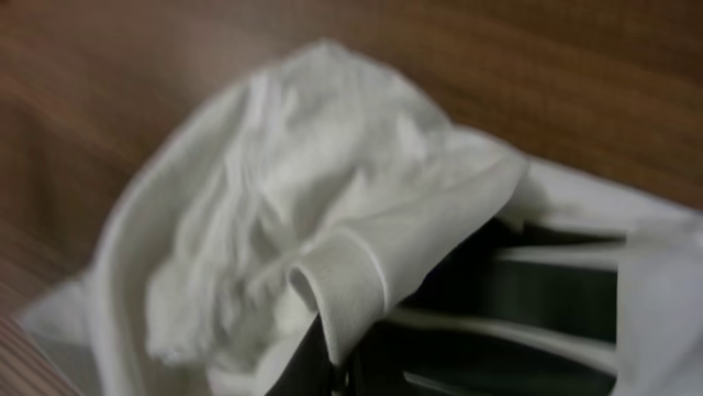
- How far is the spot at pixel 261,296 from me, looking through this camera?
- About 16.8 cm.
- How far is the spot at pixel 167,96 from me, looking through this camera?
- About 20.3 cm.
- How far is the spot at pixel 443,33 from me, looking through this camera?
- About 17.4 cm.
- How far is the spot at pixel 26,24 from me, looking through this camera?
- About 23.0 cm.
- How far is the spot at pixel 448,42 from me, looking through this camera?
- About 17.3 cm.
